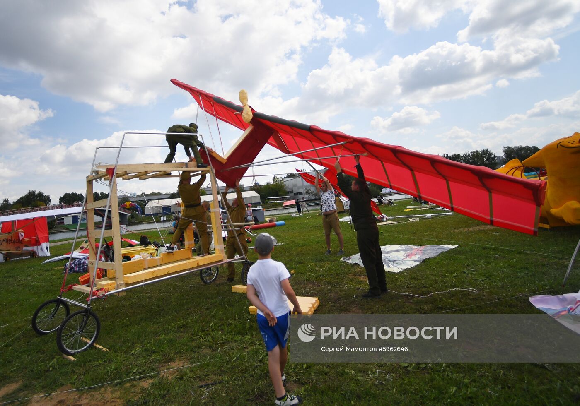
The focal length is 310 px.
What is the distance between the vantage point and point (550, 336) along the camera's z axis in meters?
3.49

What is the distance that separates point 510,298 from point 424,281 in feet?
4.86

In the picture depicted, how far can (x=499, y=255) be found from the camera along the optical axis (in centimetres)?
733

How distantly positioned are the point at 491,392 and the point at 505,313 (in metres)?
1.89

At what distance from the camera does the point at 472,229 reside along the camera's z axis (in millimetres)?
11703

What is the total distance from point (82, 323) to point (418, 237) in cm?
1001

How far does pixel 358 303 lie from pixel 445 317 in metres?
1.32

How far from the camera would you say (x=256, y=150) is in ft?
22.6

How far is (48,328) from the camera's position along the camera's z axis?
5.07 metres

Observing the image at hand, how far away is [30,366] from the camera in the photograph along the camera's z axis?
389cm

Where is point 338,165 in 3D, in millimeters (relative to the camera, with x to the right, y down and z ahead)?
(806, -622, 5129)

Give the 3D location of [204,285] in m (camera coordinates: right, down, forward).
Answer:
(-2.06, 2.00, 7.40)

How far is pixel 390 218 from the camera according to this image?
19.3m

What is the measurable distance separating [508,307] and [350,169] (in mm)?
3938

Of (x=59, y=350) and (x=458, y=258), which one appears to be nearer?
(x=59, y=350)

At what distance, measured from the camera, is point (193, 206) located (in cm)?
681

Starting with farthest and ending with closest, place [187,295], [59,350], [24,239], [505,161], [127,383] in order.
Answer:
[505,161] → [24,239] → [187,295] → [59,350] → [127,383]

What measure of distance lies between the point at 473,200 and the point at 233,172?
15.3 ft

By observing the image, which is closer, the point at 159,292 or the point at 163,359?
the point at 163,359

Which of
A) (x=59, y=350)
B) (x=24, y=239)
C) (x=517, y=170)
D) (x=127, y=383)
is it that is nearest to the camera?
(x=127, y=383)

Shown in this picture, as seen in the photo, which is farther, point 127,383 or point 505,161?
point 505,161

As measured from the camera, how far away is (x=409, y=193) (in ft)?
17.8

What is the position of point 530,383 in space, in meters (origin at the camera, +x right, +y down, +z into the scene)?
(2.15, 1.62, 2.76)
